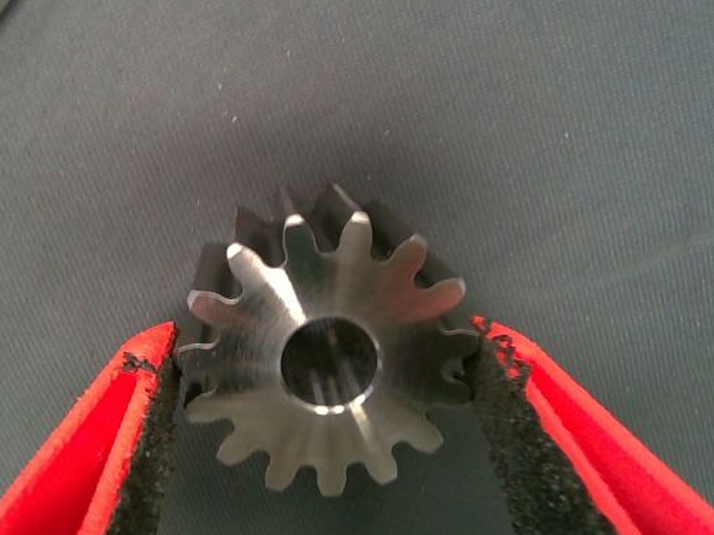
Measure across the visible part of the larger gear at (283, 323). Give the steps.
Physical size ≈ 4.2 cm
Endpoints: (198, 276), (431, 405)
Size in the image = √((431 − 198)² + (405 − 276)²) = 266 px
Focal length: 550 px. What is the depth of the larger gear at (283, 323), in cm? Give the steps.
Depth = focal length × physical size / size in the image = 550 × 4.2 / 266 = 8.7 cm
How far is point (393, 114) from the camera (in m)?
0.113
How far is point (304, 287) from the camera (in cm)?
8.2
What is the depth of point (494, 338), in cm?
8.3
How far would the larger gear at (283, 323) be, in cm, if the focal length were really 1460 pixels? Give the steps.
Depth = focal length × physical size / size in the image = 1460 × 4.2 / 266 = 23.1 cm
